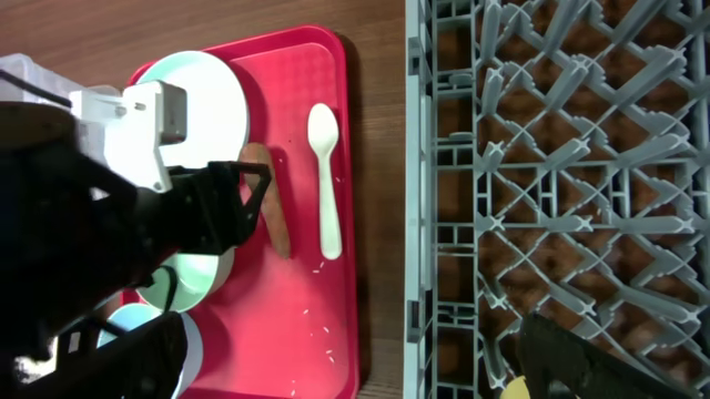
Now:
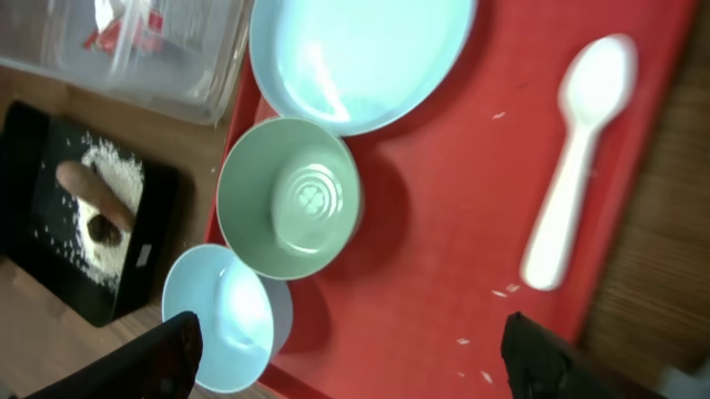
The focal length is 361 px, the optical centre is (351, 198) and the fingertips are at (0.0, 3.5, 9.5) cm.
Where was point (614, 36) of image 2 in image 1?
[318, 104]
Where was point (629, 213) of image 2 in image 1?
[363, 196]
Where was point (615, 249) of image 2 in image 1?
[361, 220]
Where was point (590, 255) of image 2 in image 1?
[347, 228]
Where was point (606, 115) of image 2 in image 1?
[332, 147]
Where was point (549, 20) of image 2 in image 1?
[290, 101]
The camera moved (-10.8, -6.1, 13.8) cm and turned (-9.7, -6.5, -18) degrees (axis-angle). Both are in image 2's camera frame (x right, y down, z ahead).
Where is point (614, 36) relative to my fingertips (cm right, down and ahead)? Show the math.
Same point in image 1: (318, 104)
Lens distortion: small
With the camera's turn undone = (318, 104) rotated by (9.7, 6.5, 18) degrees = (400, 36)
Shift in x = 400 − 614 = -214 px
Pixels from centre = 400 − 351 = 49 px
Depth = (focal length × move right − pixels from centre × move ahead) / shift = (361 × (-10.8) − 49 × 13.8) / (-214) = (-3898.8 − 676.2) / (-214) = -4575 / (-214) = 21.4 cm
Right of the camera ≈ 15.8 cm
Down from the camera ≈ -9.8 cm
From the fingertips = (right, down, depth) − fingertips = (15.8, -9.8, 21.4) − (0.0, 3.5, 9.5) = (15.8, -13.3, 11.9) cm
If I closed now, would that point be between the fingertips? no
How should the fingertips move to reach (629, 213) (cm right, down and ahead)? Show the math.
Same point in image 1: (363, 196)
Lens distortion: small
With the camera's turn undone = (363, 196) rotated by (9.7, 6.5, 18) degrees = (414, 145)
Shift in x = 414 − 629 = -215 px
Pixels from centre = 414 − 351 = 63 px
Depth = (focal length × move right − pixels from centre × move ahead) / shift = (361 × (-10.8) − 63 × 13.8) / (-215) = (-3898.8 − 869.4) / (-215) = -4768.2 / (-215) = 22.2 cm
Right of the camera ≈ 17.3 cm
Down from the camera ≈ 0.9 cm
From the fingertips = (right, down, depth) − fingertips = (17.3, 0.9, 22.2) − (0.0, 3.5, 9.5) = (17.3, -2.6, 12.7) cm
If I closed now, would that point be between the fingertips? no
